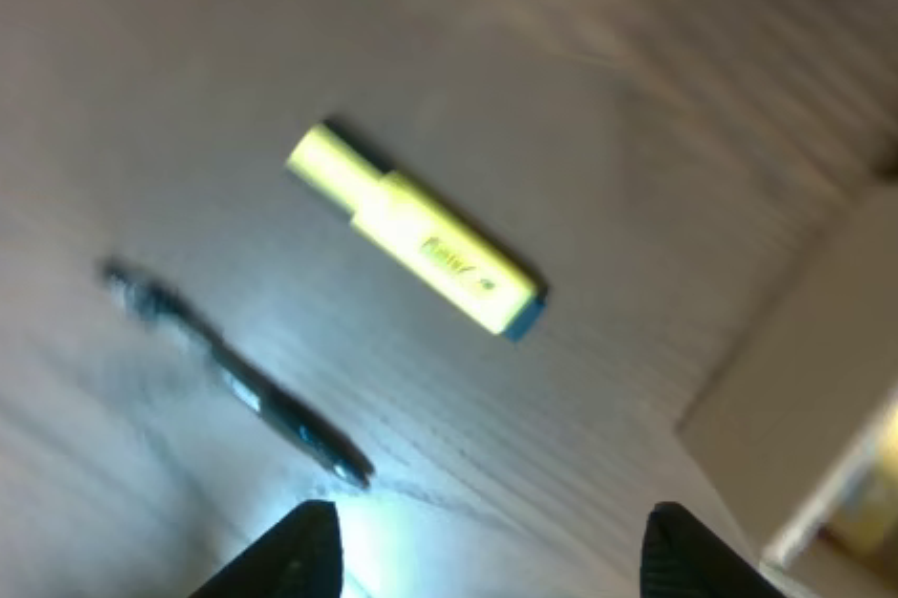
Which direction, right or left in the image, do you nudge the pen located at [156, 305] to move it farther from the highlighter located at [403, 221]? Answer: Left
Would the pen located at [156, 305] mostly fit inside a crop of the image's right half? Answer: No
